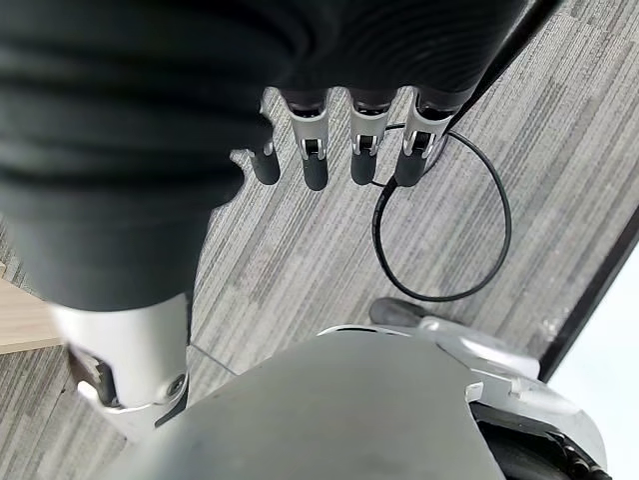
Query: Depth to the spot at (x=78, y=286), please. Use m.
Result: Estimated at 0.059 meters.
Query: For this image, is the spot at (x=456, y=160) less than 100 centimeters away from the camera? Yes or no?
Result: Yes
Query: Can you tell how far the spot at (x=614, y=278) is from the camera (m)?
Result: It's about 0.516 meters away.
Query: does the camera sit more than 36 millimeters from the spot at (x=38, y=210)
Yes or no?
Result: Yes
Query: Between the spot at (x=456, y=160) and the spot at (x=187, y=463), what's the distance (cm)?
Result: Roughly 63.8 centimeters.
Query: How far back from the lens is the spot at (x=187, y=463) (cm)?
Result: Depth: 9.1 centimeters.
